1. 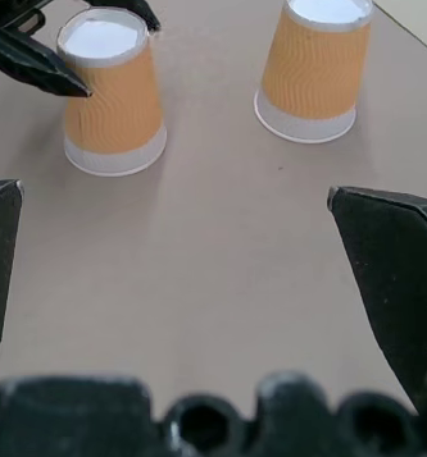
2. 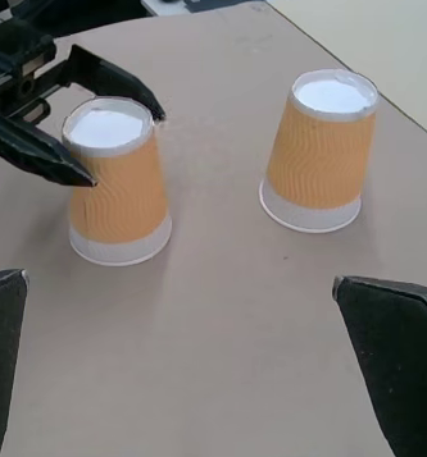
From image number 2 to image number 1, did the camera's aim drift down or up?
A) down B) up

A

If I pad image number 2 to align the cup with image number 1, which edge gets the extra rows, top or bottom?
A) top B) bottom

B

